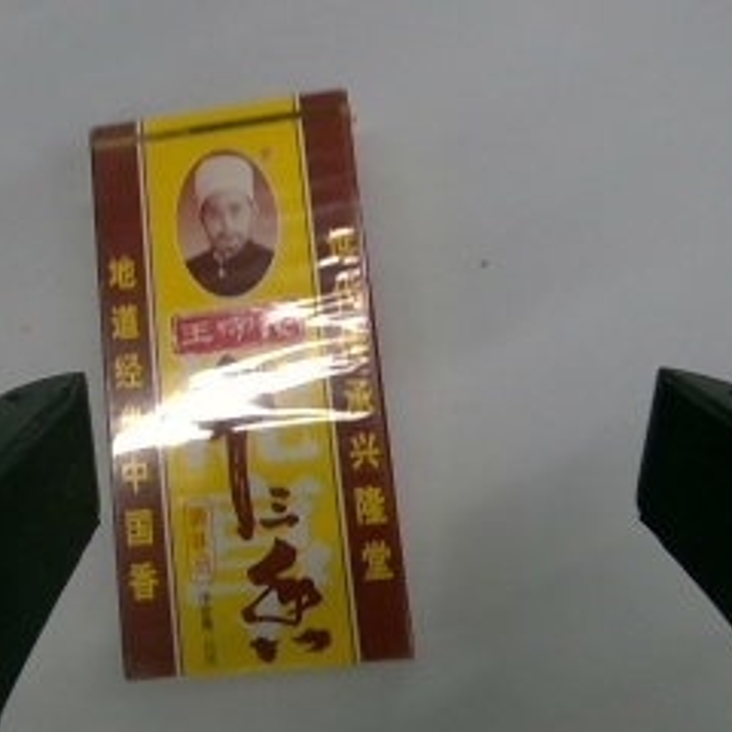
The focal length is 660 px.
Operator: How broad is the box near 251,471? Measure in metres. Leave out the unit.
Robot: 0.057
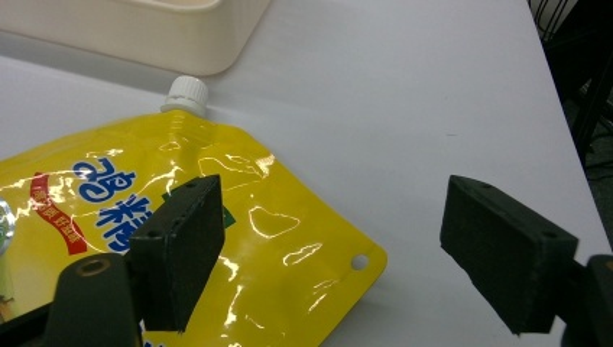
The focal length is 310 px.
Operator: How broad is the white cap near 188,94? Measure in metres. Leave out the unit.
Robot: 0.019
